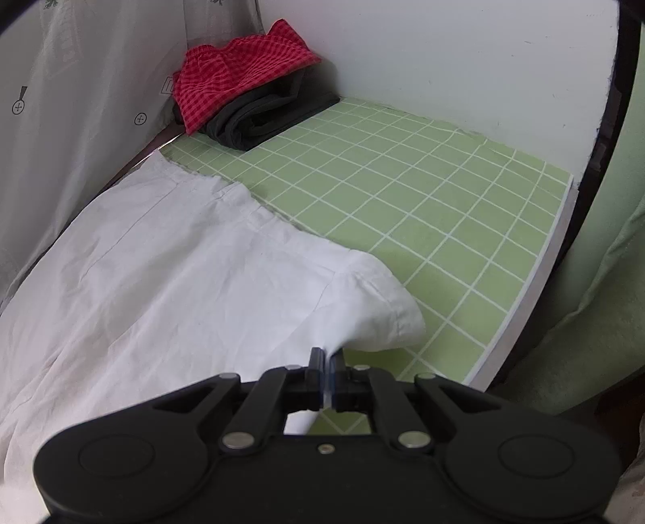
the spot at 230,143 depth ... 0.403 m.
farther item, the spot at 392,267 vs the spot at 193,173 ... The spot at 193,173.
the spot at 321,242 distance from lens ... 0.269 m.
